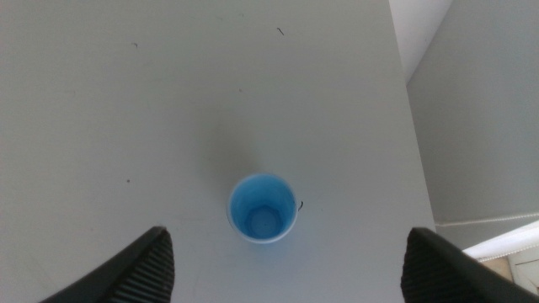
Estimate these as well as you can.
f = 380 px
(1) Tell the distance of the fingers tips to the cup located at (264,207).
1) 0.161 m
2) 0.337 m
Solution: 2
